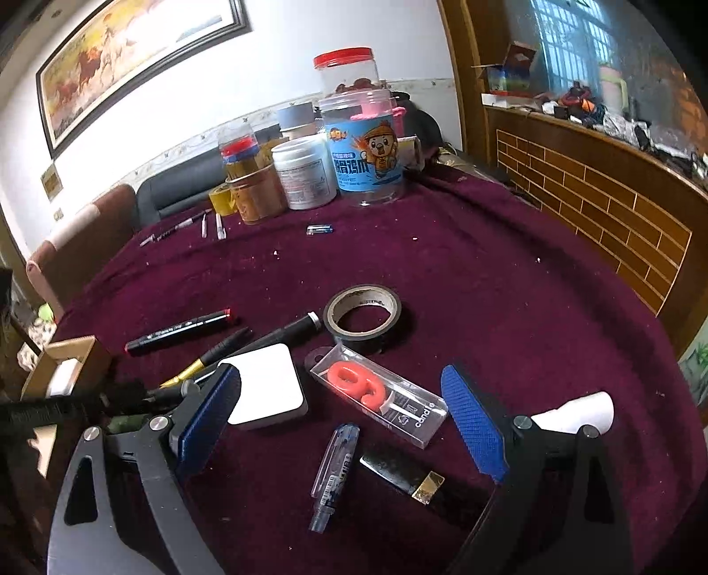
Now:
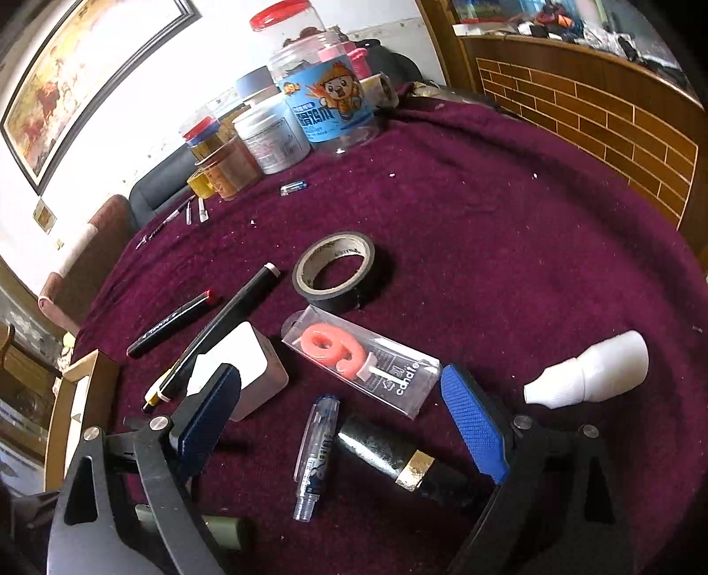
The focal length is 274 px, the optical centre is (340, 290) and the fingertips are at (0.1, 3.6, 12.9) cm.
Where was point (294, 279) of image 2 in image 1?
[324, 317]
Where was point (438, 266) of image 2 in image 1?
[451, 328]
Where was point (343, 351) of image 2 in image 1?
[367, 387]
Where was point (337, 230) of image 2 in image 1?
[366, 281]
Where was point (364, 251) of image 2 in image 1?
[390, 305]
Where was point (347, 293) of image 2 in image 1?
[373, 339]
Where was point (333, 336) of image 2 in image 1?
[359, 373]
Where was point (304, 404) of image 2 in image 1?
[324, 428]
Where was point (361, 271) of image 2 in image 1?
[388, 322]
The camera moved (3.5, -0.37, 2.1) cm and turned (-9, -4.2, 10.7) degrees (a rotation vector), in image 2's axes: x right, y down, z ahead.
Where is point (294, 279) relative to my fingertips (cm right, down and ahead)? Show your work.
Match in image 1: (324, 317)
Lens distortion: small
With the camera's turn undone = (324, 317) rotated by (9, 4.2, -10.7) degrees = (345, 275)
Parallax in x = 345 − 294 = 51 px
Pixels from centre = 345 − 340 = 5 px
Depth = (focal length × move right − pixels from centre × move ahead) / parallax = (274 × 3.5 − 5 × 2.1) / 51 = (959 − 10.5) / 51 = 948.5 / 51 = 18.6 cm
Right of the camera = (x − centre x) × depth / focal length = (294 − 340) × 18.6 / 274 = -3.1 cm
Down from the camera = (y − centre y) × depth / focal length = (279 − 290) × 18.6 / 274 = -0.7 cm
Offset = (right, down, depth) − fingertips = (-3.1, -0.7, 18.6) − (0.1, 3.6, 12.9) = (-3.2, -4.3, 5.7) cm
Is that point where the fingertips would close? no
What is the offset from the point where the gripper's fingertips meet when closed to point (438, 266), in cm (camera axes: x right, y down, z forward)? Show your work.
Match in image 1: (451, 328)
Lens distortion: too large to triangulate
Estimated depth ≈ 16.2 cm
Right of the camera ≈ 6.1 cm
Down from the camera ≈ -1.5 cm
Offset = (right, down, depth) − fingertips = (6.1, -1.5, 16.2) − (0.1, 3.6, 12.9) = (6.0, -5.1, 3.3) cm
Is that point where the fingertips would close? no
